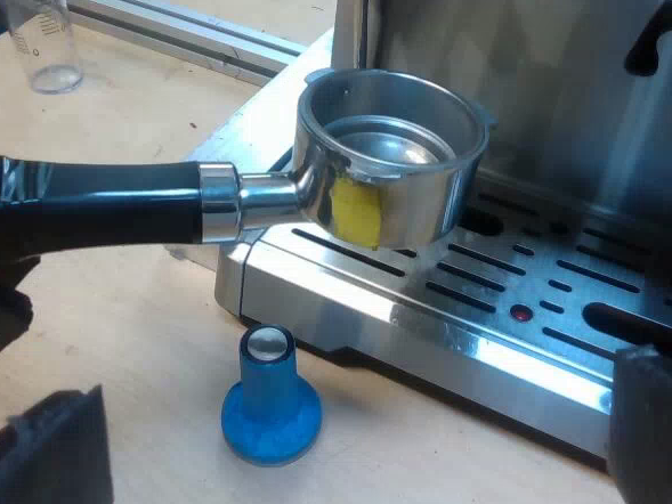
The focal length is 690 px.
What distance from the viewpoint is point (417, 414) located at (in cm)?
36.5

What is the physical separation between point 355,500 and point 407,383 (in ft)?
0.23

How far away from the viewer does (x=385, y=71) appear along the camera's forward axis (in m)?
0.24

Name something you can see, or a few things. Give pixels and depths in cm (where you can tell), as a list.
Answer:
- espresso machine (540,113): 37.7 cm
- holder (391,172): 19.5 cm
- measuring glass (40,39)
- blue tamper (267,416): 33.2 cm
- worktop (140,355): 38.7 cm

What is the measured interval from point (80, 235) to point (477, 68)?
24.8cm

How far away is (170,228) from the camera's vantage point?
210mm

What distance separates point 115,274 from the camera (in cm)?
42.7

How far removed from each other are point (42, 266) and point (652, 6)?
36.2 centimetres

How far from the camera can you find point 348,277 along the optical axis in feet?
1.17

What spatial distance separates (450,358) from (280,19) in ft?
1.39

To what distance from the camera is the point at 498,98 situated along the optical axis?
1.255 feet

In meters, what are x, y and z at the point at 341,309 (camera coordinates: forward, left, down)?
(0.351, -0.003, 0.029)

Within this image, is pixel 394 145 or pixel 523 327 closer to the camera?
pixel 394 145

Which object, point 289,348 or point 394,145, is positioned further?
point 289,348

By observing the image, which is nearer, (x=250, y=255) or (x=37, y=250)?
(x=37, y=250)

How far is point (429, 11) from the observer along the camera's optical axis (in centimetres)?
37.3

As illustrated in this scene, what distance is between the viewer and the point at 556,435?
332mm

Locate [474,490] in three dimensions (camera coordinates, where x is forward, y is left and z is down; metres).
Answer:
(0.337, -0.067, 0.116)
